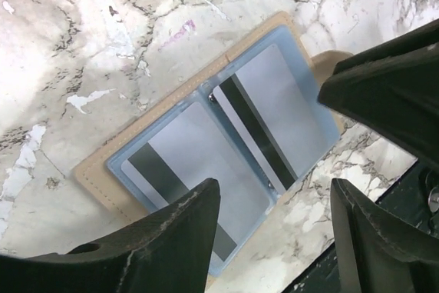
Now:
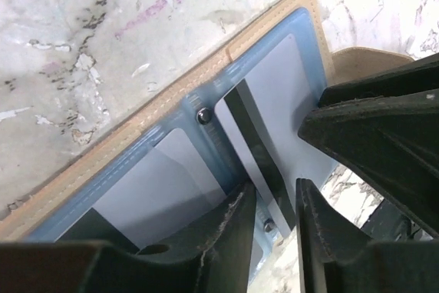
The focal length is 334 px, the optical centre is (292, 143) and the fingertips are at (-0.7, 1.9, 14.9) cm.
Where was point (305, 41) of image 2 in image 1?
[287, 48]
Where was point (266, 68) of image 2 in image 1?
[256, 68]
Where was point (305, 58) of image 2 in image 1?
[288, 60]
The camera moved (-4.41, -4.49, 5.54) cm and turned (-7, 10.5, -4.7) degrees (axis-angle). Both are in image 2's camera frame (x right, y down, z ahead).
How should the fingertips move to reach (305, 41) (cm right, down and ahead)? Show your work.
In image 1: (287, 48)
Lens distortion: small
Corrected for the turn = (287, 48) rotated by (7, -10.5, 4.7) degrees = (233, -3)
Shift in x = 233 − 305 = -72 px
Pixels from centre = 233 − 292 = -59 px
Depth = (focal length × move right − pixels from centre × move ahead) ÷ shift = (334 × (-4.41) − (-59) × 5.54) ÷ (-72) = (-1472.94 − (-326.86)) ÷ (-72) = -1146.08 ÷ (-72) = 15.9 cm
Right of the camera = (x − centre x) × depth ÷ focal length = (305 − 292) × 15.9 ÷ 334 = 0.6 cm
Down from the camera = (y − centre y) × depth ÷ focal length = (41 − 143) × 15.9 ÷ 334 = -4.9 cm
From the fingertips = (right, down, depth) − fingertips = (0.6, -4.9, 15.9) − (-0.7, 1.9, 14.9) = (1.3, -6.8, 1.0) cm
Between the fingers? no
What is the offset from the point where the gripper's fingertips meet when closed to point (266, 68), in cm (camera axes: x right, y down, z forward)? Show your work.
In image 1: (256, 68)
Lens distortion: small
Corrected for the turn = (256, 68) rotated by (7, -10.5, 4.7) degrees = (198, 14)
Shift in x = 198 − 266 = -68 px
Pixels from centre = 198 − 292 = -94 px
Depth = (focal length × move right − pixels from centre × move ahead) ÷ shift = (334 × (-4.41) − (-94) × 5.54) ÷ (-68) = (-1472.94 − (-520.76)) ÷ (-68) = -952.18 ÷ (-68) = 14.0 cm
Right of the camera = (x − centre x) × depth ÷ focal length = (266 − 292) × 14.0 ÷ 334 = -1.1 cm
Down from the camera = (y − centre y) × depth ÷ focal length = (68 − 143) × 14.0 ÷ 334 = -3.1 cm
From the fingertips = (right, down, depth) − fingertips = (-1.1, -3.1, 14.0) − (-0.7, 1.9, 14.9) = (-0.4, -5.0, -0.9) cm
Between the fingers? no
